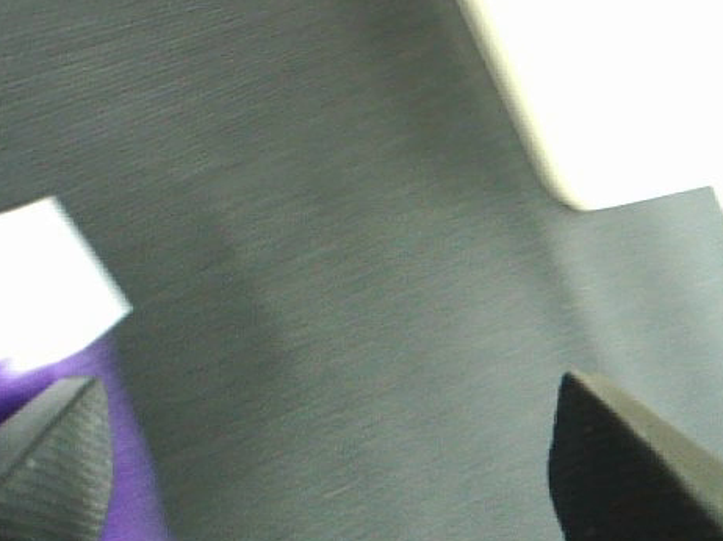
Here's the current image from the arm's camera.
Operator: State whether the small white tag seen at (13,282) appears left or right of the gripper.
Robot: left
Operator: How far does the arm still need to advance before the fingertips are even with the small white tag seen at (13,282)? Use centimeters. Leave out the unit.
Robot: 2.5
